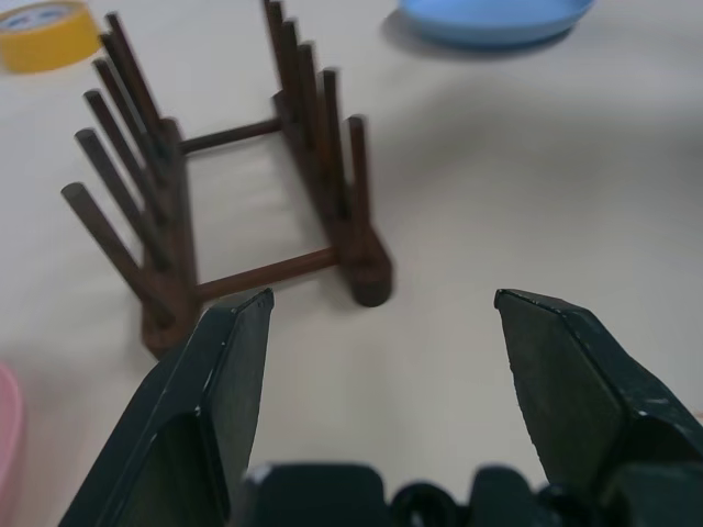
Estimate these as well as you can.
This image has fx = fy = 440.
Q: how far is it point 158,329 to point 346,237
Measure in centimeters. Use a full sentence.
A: The segment joining point 158,329 and point 346,237 has a length of 9.6 centimeters.
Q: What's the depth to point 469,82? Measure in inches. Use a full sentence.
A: The distance between the lens and point 469,82 is 13.3 inches.
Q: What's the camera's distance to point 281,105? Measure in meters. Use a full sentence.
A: Along the camera's viewing axis, point 281,105 is 0.305 meters out.
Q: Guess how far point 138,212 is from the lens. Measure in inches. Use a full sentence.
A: In camera coordinates, point 138,212 has a depth of 7.3 inches.
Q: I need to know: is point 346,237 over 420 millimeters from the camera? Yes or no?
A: No
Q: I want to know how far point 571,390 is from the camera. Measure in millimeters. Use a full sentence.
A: The distance between the lens and point 571,390 is 72 millimeters.
